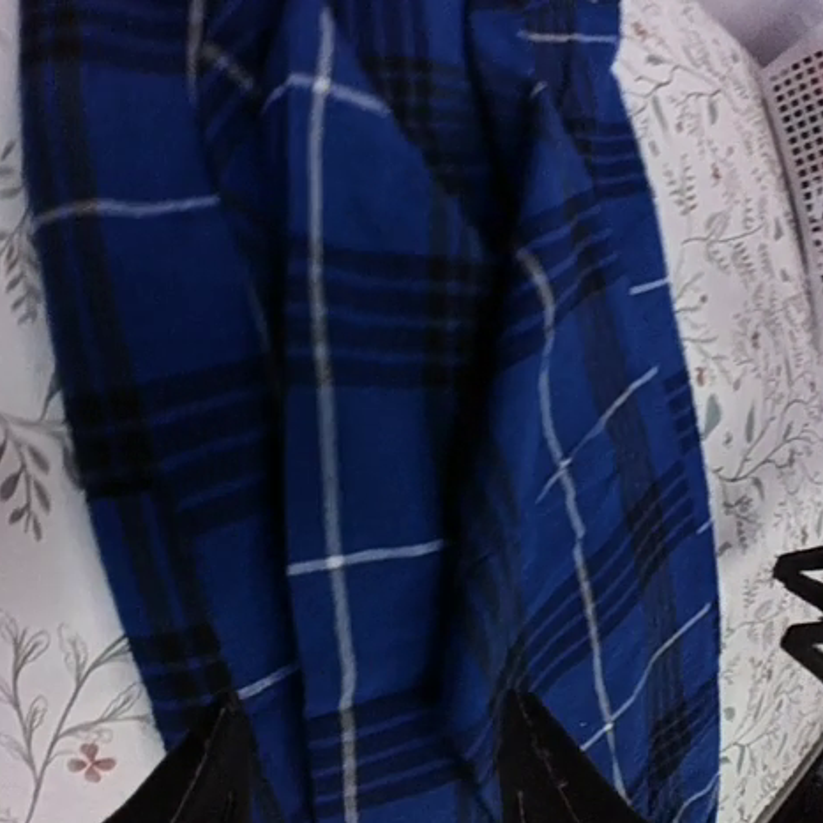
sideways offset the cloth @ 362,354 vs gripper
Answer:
0.4 centimeters to the left.
